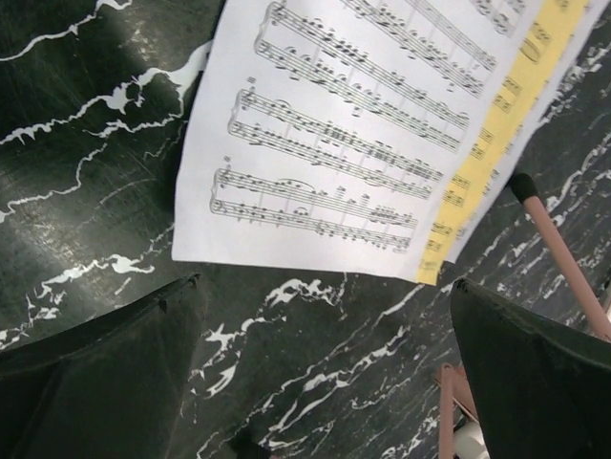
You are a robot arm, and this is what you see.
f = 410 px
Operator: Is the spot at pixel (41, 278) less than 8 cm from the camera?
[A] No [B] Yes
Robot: A
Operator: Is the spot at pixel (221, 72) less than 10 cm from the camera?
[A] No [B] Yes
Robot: A
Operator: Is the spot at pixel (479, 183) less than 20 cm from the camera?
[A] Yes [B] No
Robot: B
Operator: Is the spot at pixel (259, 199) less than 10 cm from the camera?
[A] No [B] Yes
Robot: A
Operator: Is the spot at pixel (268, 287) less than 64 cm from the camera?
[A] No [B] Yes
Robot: B
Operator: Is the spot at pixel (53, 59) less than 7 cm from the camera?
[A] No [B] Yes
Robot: A
